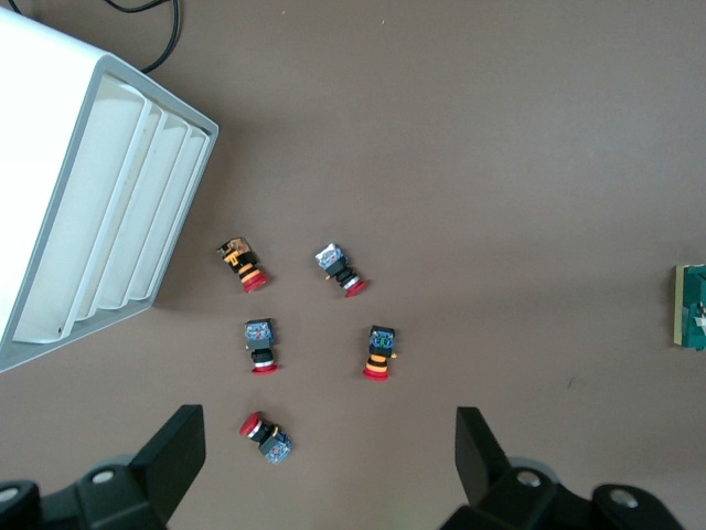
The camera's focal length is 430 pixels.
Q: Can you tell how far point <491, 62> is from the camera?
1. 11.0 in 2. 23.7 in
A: 2. 23.7 in
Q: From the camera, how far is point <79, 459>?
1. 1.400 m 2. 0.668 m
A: 2. 0.668 m
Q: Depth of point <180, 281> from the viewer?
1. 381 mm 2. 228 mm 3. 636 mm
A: 3. 636 mm
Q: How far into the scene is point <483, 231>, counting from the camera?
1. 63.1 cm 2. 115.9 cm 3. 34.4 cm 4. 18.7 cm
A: 1. 63.1 cm
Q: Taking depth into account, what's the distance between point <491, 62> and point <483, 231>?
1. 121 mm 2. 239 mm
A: 2. 239 mm
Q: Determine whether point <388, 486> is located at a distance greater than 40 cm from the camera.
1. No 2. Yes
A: 2. Yes
